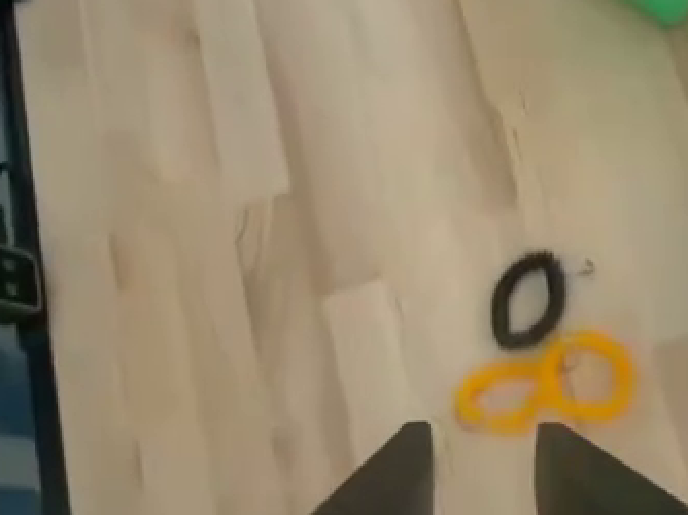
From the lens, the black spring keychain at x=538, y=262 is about 0.394 m away.
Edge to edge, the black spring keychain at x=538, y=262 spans 0.043 m.
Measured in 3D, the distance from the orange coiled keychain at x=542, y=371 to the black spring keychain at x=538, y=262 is 0.064 m.
